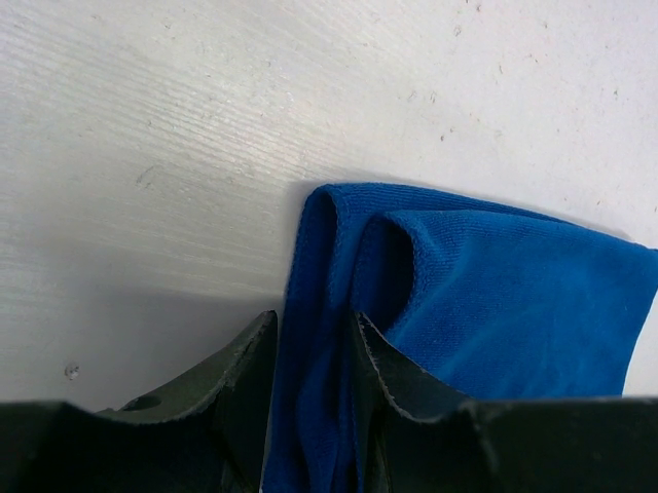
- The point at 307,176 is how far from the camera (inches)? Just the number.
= 5.8
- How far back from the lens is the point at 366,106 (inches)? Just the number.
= 6.1
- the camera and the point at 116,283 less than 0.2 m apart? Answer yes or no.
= Yes
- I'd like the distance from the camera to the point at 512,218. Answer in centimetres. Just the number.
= 20.3
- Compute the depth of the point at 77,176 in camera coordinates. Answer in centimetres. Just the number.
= 10.8
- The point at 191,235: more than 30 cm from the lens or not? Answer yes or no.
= No
